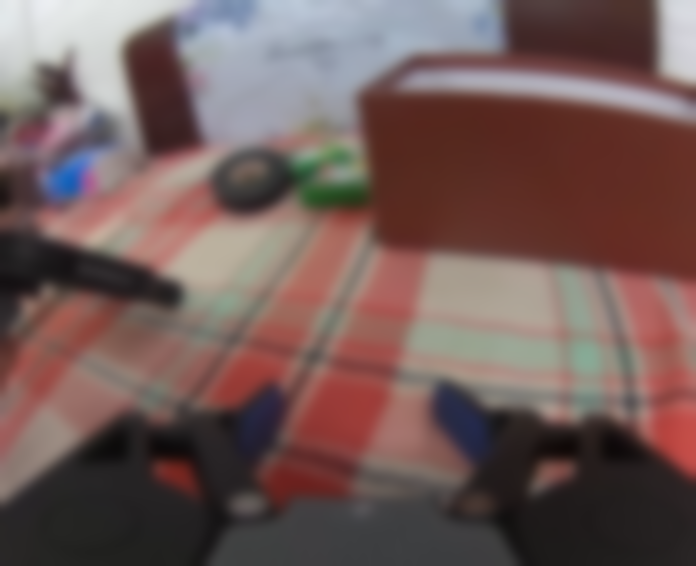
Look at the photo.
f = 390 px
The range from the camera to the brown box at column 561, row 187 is 18.2 cm.
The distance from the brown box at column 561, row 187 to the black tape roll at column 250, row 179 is 26.9 cm.
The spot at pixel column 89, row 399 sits 17.8 cm from the camera.
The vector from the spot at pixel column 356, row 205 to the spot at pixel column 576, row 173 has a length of 16.5 cm.
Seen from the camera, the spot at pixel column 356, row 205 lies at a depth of 29.3 cm.
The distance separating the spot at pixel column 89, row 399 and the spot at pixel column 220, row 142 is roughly 50.9 cm.
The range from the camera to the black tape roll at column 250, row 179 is 34.8 cm.
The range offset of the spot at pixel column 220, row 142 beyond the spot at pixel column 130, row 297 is 41.1 cm.
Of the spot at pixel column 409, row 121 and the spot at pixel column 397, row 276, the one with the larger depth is the spot at pixel column 397, row 276.
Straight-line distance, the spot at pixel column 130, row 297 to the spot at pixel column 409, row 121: 17.2 cm.
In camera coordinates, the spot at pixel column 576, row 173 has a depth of 17.3 cm.
